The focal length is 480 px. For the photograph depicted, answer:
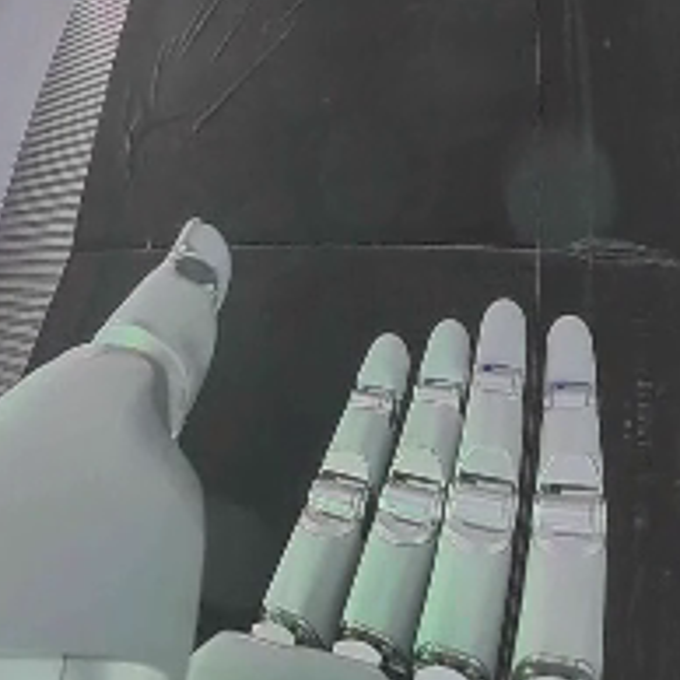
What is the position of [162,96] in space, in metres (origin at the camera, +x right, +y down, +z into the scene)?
(-0.409, -0.478, 1.035)

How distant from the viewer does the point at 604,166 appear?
0.659 metres

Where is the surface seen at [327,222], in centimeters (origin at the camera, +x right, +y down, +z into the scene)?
(-1.8, -15.7, 79.2)

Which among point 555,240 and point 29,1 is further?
point 29,1

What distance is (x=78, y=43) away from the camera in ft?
4.261

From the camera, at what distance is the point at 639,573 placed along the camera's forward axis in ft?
1.815

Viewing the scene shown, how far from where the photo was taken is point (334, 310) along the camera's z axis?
747mm

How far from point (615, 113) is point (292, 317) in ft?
1.901

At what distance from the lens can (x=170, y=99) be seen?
102.5 cm

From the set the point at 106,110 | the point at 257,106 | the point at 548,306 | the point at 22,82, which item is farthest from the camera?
the point at 22,82

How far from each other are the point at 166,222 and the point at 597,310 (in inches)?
31.25

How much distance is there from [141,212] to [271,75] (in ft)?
1.199

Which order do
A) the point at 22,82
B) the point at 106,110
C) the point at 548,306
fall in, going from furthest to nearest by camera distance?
the point at 22,82 > the point at 106,110 > the point at 548,306

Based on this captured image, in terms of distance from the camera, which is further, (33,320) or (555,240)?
(33,320)

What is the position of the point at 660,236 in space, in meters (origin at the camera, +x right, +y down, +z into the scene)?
(0.468, -0.120, 0.615)

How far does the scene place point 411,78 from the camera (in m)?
0.800

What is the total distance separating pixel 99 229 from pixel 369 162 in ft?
2.097

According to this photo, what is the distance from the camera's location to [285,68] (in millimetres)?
912

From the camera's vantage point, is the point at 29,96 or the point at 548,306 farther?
the point at 29,96

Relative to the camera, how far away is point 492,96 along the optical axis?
738mm

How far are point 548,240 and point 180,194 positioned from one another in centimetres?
69.5

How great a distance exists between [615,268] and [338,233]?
432 mm

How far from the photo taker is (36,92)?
130.4cm
